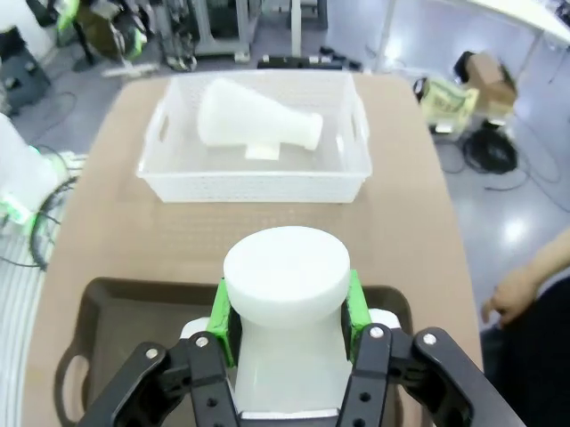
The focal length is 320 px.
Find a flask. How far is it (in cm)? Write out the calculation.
Location: (256, 124)
Endpoints: (199, 107), (317, 144)
Size in the image = sqrt((317 - 199)**2 + (144 - 107)**2) = 124 px
Real size ~ 17.1 cm
Depth = focal length * real size / size in the image = 320 * 17.1 / 124 = 44.1 cm
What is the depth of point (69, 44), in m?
2.57
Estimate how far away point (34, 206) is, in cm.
57.5
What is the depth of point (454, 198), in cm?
146.3
